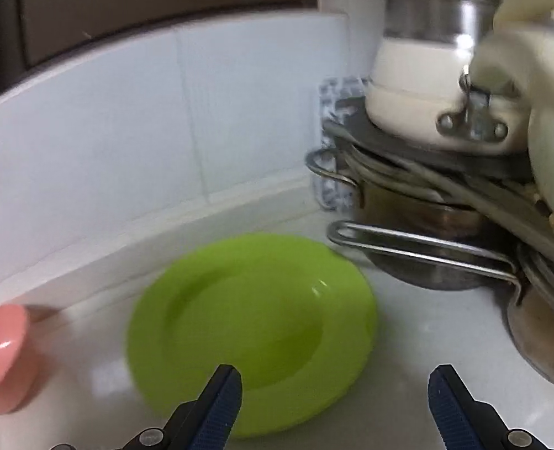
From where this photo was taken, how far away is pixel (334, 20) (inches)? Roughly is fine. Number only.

13

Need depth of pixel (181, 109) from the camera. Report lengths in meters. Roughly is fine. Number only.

0.32

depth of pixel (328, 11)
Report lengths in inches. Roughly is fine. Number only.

13

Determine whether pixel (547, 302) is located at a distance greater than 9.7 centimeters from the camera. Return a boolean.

true

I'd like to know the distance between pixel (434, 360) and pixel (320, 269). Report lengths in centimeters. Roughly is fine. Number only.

13

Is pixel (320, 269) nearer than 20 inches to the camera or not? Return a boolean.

true

